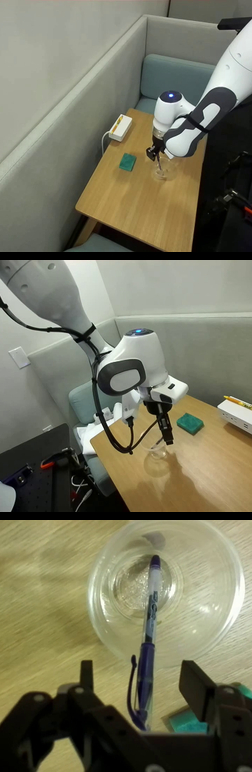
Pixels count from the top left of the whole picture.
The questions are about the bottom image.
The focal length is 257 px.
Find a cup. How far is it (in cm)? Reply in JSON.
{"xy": [208, 587], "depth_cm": 22.7}
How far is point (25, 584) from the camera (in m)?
0.226
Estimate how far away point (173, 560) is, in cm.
21.8
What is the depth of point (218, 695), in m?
0.119
